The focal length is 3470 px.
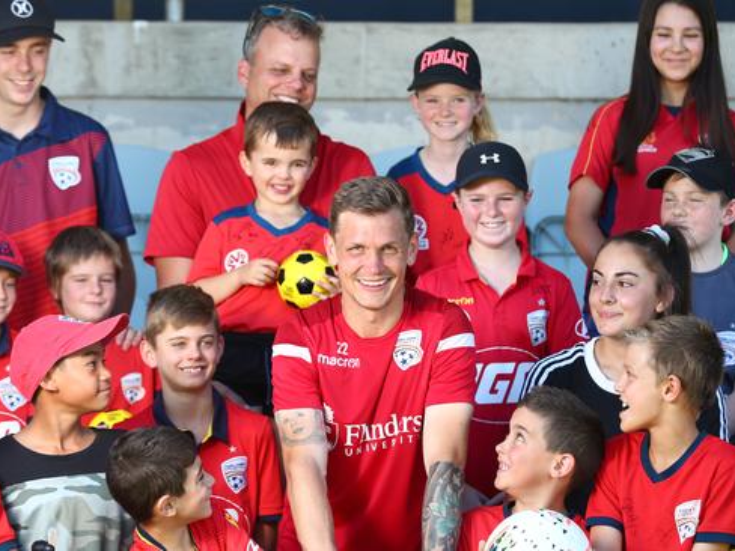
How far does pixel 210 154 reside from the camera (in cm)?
1364

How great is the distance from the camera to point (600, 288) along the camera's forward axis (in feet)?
38.8

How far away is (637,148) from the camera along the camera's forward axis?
13712mm

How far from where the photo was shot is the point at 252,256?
12.7m

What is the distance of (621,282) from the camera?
38.7ft

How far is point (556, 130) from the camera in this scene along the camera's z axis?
17.2 metres

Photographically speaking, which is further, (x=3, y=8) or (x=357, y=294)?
(x=3, y=8)

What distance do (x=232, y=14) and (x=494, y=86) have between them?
149 cm

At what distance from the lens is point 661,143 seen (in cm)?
1370

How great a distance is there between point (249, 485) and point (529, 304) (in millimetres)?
1414

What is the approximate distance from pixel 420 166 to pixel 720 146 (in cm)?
118

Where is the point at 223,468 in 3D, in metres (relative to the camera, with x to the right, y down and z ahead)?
(-0.49, 0.66, 11.77)

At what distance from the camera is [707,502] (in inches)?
419

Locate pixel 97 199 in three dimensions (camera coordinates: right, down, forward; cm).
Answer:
(-108, -30, 1392)

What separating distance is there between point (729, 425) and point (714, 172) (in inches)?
42.8

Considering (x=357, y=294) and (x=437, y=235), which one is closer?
(x=357, y=294)

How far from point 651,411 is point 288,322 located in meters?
1.31

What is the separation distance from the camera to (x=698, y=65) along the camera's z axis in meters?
13.7

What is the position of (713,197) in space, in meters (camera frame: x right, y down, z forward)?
(1.28, -0.29, 12.84)

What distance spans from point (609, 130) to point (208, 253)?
6.36ft

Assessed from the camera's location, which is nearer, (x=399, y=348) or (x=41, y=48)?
(x=399, y=348)
